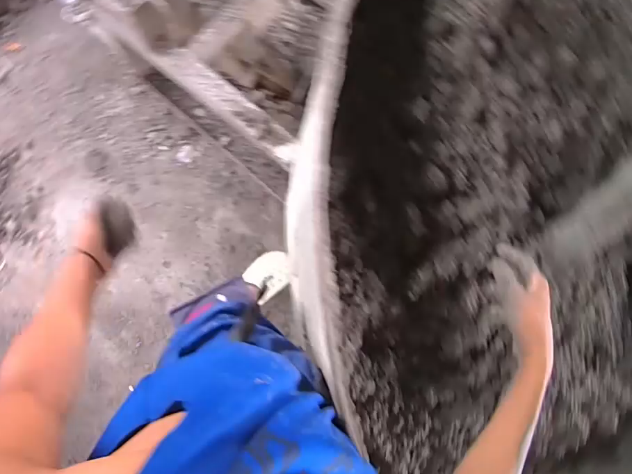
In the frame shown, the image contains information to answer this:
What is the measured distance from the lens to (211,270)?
4.785 feet

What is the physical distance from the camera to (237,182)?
1.493 m

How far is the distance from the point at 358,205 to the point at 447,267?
0.165 meters

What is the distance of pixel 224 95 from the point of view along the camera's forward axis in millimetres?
962

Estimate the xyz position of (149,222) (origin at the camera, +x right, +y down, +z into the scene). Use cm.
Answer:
(-59.9, -5.0, 147.1)

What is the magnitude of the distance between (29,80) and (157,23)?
1.101 m

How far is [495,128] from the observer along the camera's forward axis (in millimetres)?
571

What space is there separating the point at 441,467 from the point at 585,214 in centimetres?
46.4

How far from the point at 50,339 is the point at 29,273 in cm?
134.5

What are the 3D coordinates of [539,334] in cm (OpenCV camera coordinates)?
(26.0, 10.9, 43.0)

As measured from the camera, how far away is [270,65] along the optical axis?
3.880 feet

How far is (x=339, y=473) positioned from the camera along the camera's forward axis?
31.1cm

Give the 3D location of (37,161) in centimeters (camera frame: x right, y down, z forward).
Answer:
(-110.8, -29.9, 145.0)

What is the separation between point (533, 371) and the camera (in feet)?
1.382

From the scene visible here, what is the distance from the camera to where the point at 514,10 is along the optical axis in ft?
1.669

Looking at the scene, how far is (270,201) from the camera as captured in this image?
1.497 metres
